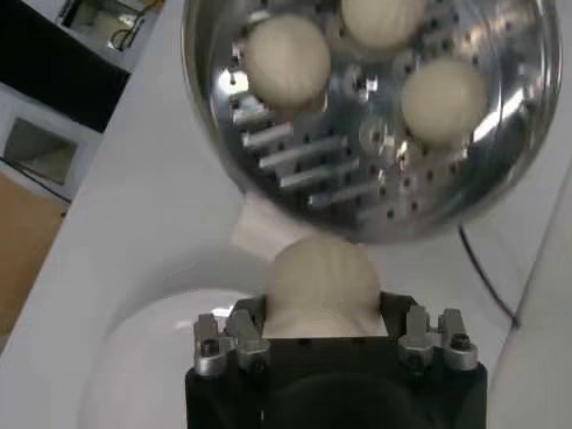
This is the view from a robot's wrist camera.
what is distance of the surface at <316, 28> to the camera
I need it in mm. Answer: 335 mm
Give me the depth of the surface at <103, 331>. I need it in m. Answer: 0.493 m
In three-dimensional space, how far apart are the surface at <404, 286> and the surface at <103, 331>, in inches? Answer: 15.3 in
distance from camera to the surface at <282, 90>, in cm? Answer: 32.9 cm
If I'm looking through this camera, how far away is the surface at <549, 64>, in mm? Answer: 286 mm
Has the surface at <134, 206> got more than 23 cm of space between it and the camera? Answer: Yes
